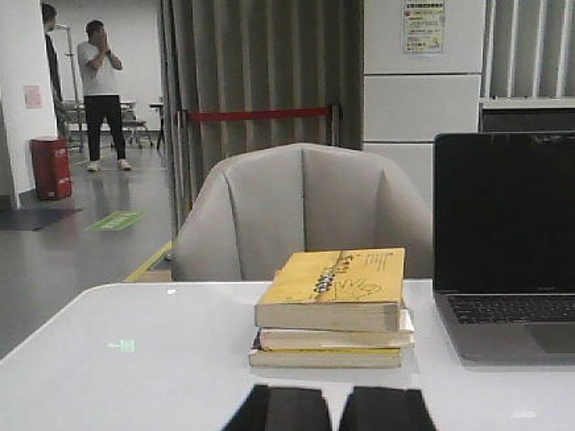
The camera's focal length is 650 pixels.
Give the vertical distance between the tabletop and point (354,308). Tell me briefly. Relative to the tabletop, the height of point (354,308) is 6.2 centimetres.
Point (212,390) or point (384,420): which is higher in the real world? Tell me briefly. Of point (212,390) and point (384,420), point (384,420) is higher.
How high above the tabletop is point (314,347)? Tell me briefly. Relative to the tabletop, the height of point (314,347) is 2.0 centimetres.
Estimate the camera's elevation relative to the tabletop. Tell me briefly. The camera is 27.3 centimetres above the tabletop.
